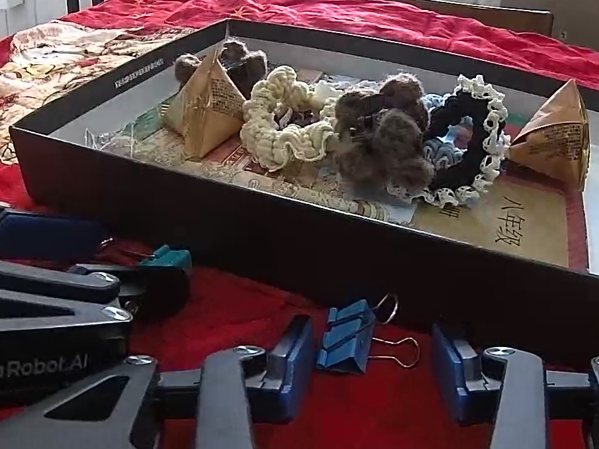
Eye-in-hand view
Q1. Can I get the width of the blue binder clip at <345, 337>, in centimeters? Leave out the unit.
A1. 1.6

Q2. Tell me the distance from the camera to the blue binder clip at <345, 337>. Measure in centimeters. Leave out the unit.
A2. 15.5

